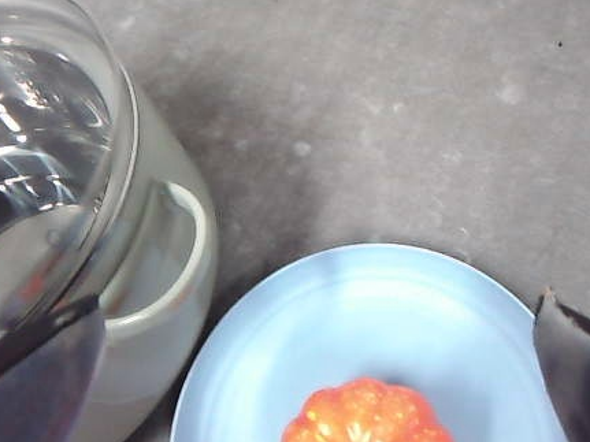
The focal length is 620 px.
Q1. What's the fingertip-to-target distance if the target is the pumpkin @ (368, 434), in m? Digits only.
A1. 0.151

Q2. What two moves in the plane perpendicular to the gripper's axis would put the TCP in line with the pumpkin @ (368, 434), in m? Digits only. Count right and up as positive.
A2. 0.020, -0.118

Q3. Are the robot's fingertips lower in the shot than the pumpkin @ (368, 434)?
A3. no

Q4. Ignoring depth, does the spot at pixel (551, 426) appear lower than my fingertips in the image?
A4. yes

